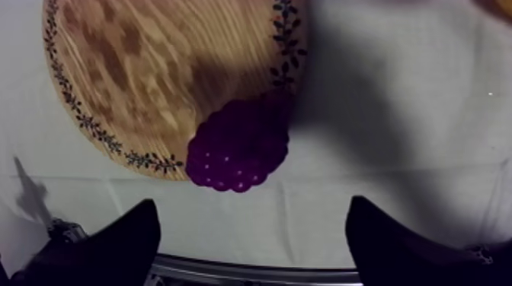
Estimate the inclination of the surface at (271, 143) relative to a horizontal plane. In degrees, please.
40
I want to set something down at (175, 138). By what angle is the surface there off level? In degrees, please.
7
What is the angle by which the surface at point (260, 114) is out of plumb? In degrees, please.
42
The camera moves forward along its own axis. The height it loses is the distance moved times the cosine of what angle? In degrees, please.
30
